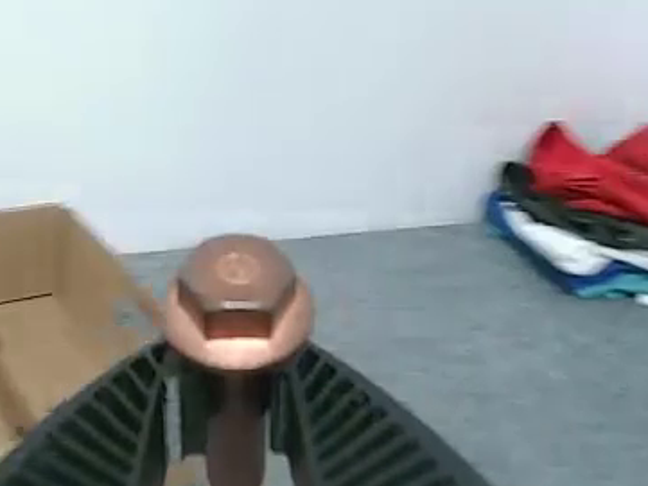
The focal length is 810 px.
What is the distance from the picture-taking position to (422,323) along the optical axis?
608 mm

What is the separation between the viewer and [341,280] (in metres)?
0.634

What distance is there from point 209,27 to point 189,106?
57 millimetres

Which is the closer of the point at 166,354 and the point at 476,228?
the point at 166,354

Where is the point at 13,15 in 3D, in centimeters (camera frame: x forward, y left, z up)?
(46.9, 18.4, 13.5)

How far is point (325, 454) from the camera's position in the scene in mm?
101

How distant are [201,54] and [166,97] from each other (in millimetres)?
39

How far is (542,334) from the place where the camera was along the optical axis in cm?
63.9

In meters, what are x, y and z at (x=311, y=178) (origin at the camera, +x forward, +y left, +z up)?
(0.658, 0.010, 0.053)

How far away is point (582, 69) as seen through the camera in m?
0.769

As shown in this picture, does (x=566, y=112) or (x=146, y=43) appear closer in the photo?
(x=146, y=43)

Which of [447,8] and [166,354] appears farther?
[447,8]

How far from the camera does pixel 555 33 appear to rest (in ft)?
2.379

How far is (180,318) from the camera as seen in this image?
0.362 ft

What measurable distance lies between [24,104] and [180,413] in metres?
0.434

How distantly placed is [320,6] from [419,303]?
236mm

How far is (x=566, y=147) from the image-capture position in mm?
779
